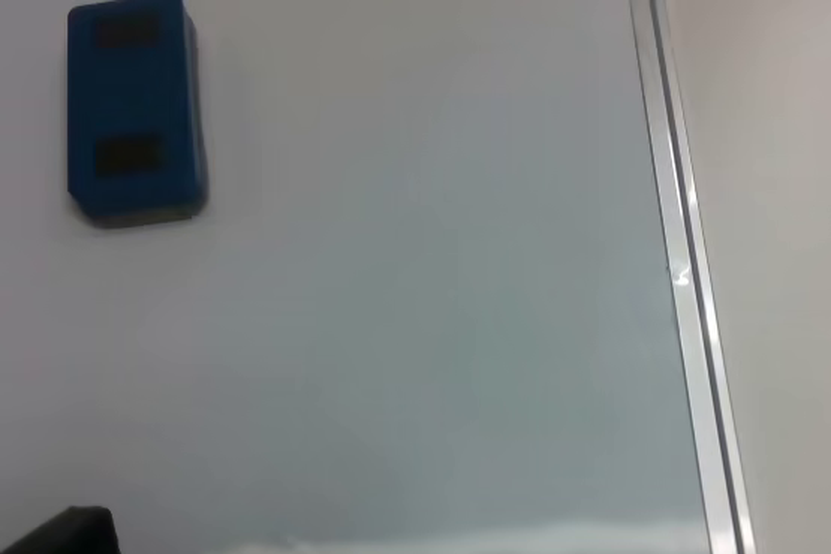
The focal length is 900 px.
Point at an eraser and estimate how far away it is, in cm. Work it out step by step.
Location: (132, 110)
Endpoints: (66, 113), (199, 113)
Size in the image = 199 - 66 = 133 px
True size ~ 5.8 cm
Depth = focal length * true size / size in the image = 900 * 5.8 / 133 = 39.2 cm
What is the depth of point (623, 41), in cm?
44.9
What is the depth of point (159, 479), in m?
0.367
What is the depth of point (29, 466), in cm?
37.0
